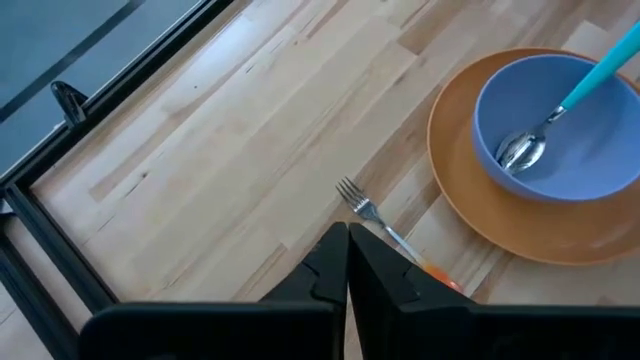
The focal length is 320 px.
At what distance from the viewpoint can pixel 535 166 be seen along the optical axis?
1.151 feet

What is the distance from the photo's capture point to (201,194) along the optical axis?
403 mm

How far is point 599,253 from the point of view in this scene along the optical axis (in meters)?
0.332

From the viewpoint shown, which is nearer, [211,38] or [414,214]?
[414,214]

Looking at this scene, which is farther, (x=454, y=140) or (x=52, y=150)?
(x=52, y=150)

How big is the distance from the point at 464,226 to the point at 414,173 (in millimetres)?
82

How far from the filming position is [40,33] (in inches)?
71.52

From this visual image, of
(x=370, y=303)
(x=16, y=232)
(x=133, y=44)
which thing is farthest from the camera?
(x=133, y=44)

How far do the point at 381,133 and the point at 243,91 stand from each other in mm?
196

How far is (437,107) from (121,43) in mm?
1959

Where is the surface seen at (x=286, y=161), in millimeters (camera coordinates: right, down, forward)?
(-45, -27, 406)

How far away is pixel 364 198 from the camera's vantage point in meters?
0.383

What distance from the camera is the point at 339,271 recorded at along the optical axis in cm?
7.1

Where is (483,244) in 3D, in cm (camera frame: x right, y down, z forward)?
(17.8, 6.8, 35.6)

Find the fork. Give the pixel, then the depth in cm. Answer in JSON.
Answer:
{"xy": [365, 209], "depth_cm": 37.9}

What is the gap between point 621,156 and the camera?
0.302 metres

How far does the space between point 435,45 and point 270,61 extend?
22.7cm

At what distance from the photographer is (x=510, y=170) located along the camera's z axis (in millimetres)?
343
